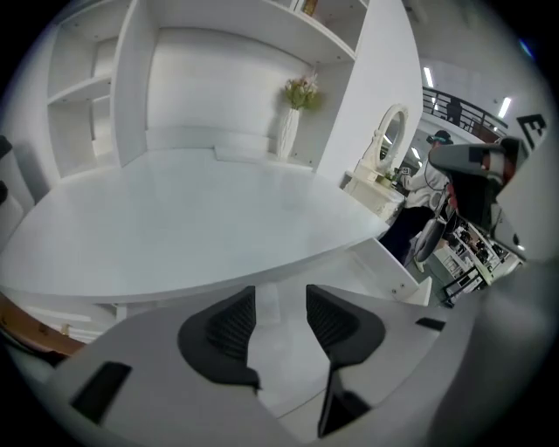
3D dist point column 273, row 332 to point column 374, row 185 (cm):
117.6
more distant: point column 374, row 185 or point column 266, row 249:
point column 374, row 185
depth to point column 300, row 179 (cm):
41.7
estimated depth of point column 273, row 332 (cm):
18.5
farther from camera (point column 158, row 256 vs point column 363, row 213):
point column 363, row 213
